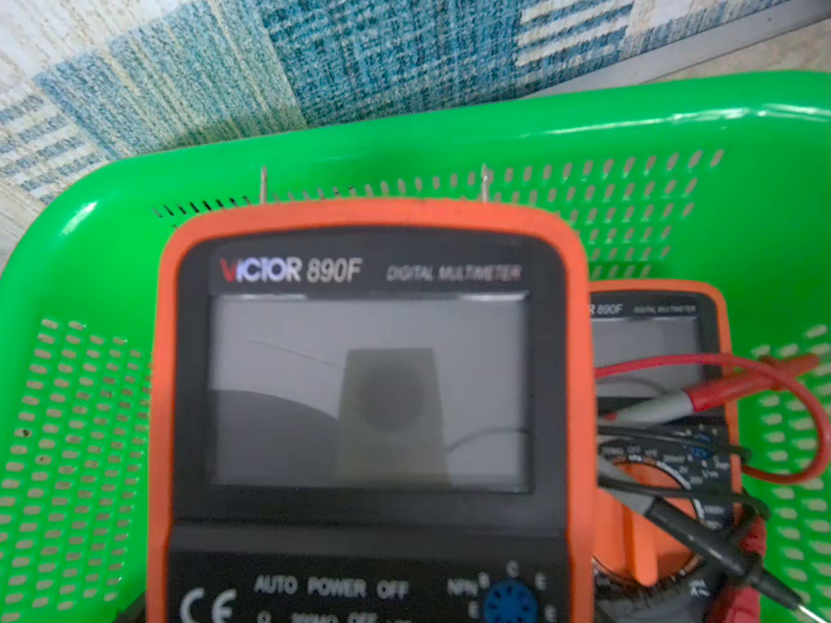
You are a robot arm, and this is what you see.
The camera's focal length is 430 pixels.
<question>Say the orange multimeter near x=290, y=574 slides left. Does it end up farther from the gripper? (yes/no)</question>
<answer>yes</answer>
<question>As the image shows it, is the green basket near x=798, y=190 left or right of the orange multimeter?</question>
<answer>right</answer>
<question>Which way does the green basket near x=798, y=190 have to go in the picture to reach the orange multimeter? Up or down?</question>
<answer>down</answer>
